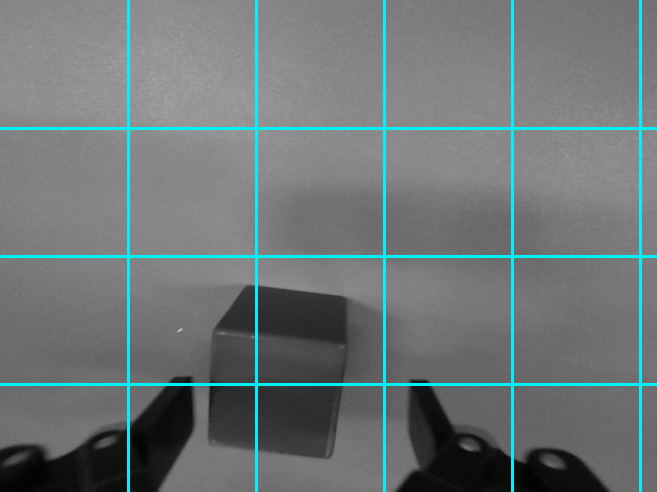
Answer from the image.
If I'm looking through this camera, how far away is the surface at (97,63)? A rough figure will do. approximately 163 mm
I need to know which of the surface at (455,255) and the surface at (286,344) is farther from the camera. the surface at (455,255)
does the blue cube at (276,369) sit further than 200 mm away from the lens no
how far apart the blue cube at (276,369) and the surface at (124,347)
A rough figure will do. approximately 98 mm
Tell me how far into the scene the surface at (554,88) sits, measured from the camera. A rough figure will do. approximately 161 mm
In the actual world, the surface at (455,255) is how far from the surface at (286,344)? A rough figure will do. approximately 87 mm
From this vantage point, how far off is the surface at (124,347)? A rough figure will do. approximately 193 mm
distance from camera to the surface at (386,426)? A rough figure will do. approximately 200 mm
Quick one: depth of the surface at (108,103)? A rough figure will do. approximately 166 mm
